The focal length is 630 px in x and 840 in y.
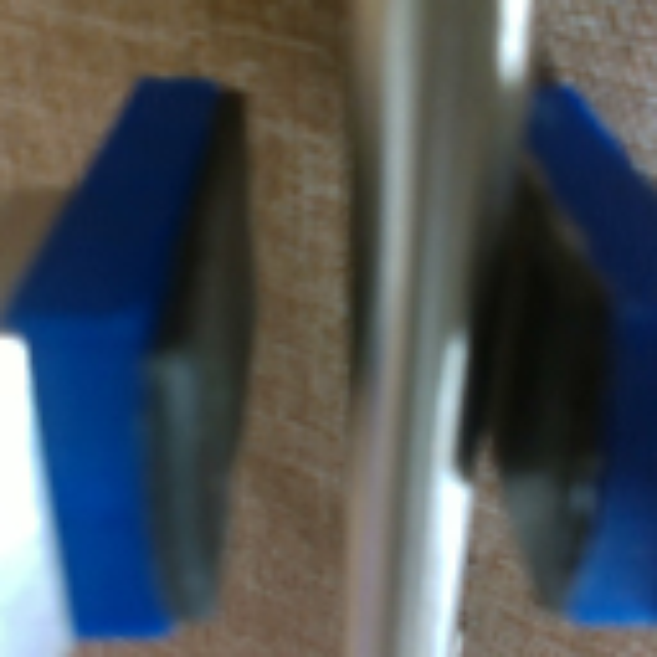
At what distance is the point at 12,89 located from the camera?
102 mm

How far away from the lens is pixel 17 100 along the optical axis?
0.102 meters

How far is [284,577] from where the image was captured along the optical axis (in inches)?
5.24

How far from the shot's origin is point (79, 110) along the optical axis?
10.0cm

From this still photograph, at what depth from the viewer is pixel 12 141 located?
10.5 cm
